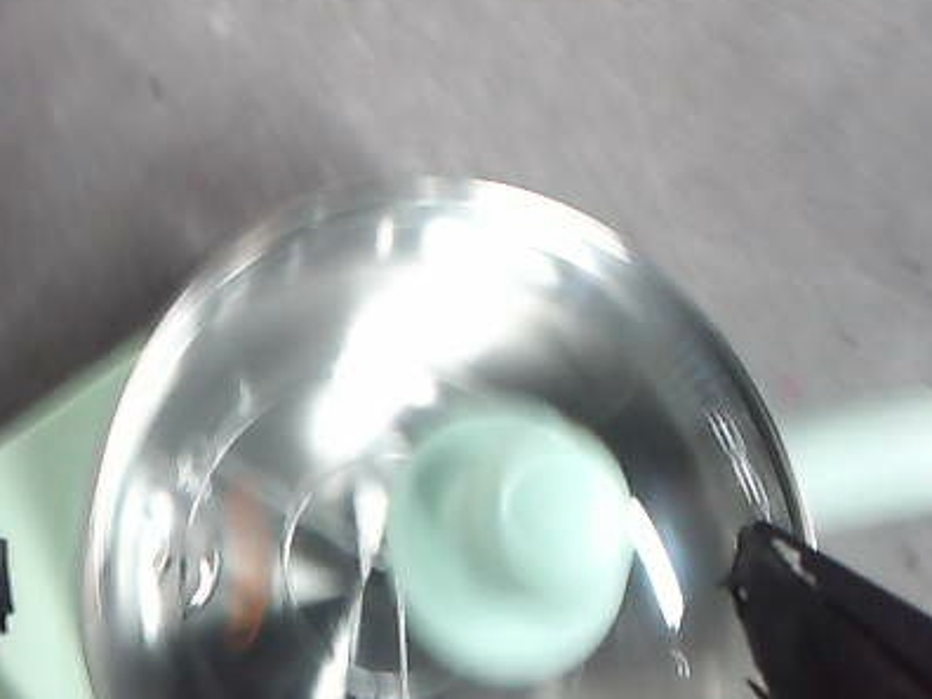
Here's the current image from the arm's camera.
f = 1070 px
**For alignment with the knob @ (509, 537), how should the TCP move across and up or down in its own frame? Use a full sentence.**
It's 0.022 meters to the right and 0.029 meters down in the gripper's frame.

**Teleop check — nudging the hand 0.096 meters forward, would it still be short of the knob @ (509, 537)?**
No.

